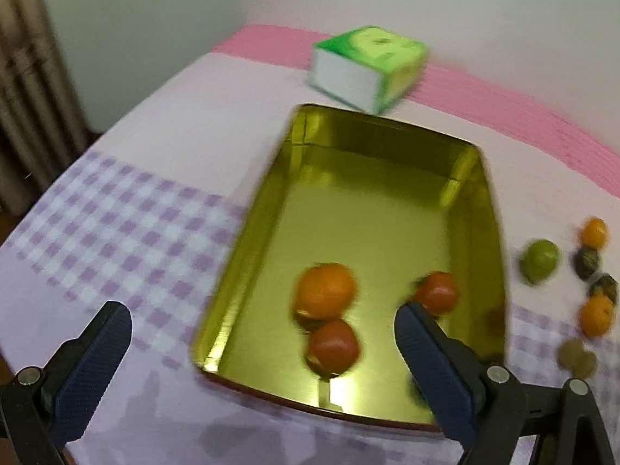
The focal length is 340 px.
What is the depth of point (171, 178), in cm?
30.1
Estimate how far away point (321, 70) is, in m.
0.37
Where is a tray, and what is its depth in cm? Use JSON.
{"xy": [390, 199], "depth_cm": 27.8}
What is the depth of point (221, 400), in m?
0.18
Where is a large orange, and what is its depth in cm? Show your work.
Position in the image: (326, 287)
Opposite edges: (321, 320), (330, 263)
Size in the image = √((330 - 321)² + (320 - 263)²) = 58 px
Physical size ≈ 3.5 cm
Depth = focal length · physical size / size in the image = 340 · 3.5 / 58 = 20.5 cm
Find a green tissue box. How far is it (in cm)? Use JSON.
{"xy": [366, 67], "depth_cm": 32.6}
